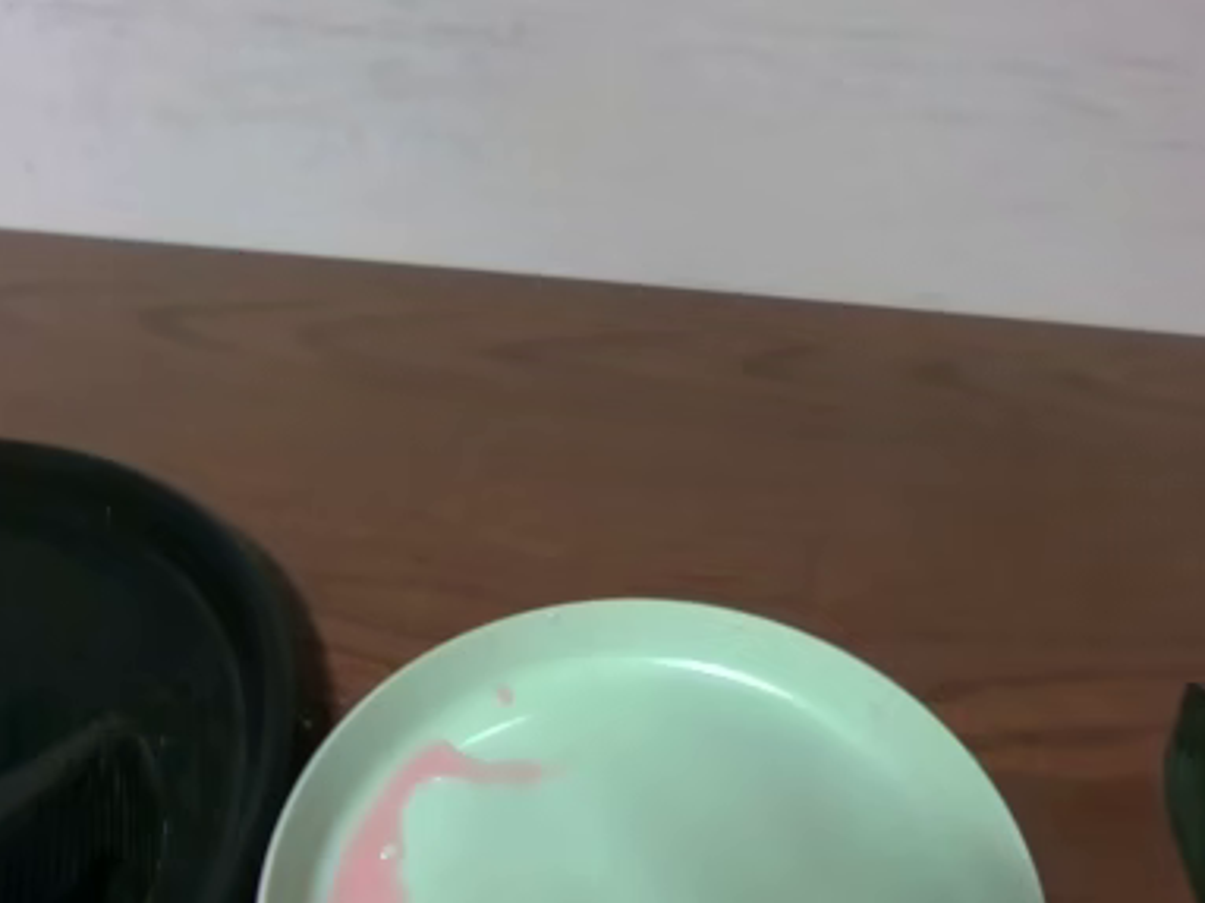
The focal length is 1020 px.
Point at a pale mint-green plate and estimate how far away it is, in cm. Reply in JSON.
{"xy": [637, 797], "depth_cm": 28.8}
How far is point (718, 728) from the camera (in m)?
0.309
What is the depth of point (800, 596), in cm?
38.0
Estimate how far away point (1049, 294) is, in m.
0.595
